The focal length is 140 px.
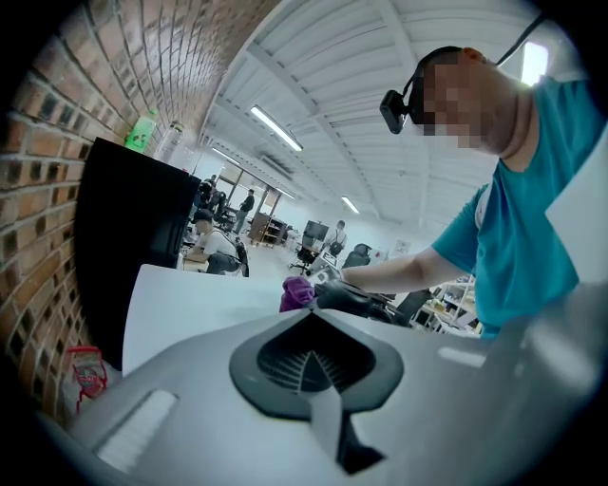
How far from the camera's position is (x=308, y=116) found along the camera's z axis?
1.845 m

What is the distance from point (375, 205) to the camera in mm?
4062

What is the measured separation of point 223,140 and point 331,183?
372.0cm

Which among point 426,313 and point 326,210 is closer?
point 426,313

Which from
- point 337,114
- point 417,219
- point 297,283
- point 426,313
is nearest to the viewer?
point 297,283

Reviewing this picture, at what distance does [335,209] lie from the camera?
15.018 ft

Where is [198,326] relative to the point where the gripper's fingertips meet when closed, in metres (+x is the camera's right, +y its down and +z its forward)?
(-0.248, 0.135, 0.132)

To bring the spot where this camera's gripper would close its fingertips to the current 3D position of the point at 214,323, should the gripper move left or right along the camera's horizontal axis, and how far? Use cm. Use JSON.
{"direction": "left", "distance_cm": 22.8}

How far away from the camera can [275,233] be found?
14.715 feet

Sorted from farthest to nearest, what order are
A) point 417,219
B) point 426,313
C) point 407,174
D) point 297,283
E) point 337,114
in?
point 417,219 → point 426,313 → point 407,174 → point 337,114 → point 297,283

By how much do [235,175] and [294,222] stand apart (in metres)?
2.645

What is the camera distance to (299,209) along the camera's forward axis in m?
4.918

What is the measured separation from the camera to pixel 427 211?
316.0 cm

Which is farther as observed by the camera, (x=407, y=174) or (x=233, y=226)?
(x=233, y=226)

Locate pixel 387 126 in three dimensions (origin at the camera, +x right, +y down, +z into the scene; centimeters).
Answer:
(116.8, -168.2, 162.0)

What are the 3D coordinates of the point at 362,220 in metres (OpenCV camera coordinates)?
(1.714, -0.628, 4.309)

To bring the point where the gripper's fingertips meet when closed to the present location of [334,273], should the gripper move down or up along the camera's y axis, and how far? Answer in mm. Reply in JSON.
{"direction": "down", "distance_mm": 40}

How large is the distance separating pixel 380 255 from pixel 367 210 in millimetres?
1472

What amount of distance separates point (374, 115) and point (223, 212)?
4021 millimetres

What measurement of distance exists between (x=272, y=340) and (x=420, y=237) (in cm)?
496.4

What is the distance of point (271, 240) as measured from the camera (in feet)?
14.807

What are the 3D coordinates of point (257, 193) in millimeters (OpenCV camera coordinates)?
(-1658, -1590, 4513)

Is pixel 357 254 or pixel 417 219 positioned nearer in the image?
pixel 357 254

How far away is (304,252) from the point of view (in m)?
3.824

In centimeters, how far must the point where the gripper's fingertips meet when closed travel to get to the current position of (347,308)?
12.8

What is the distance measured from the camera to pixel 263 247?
14.530 feet

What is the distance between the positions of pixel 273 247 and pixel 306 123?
3569mm
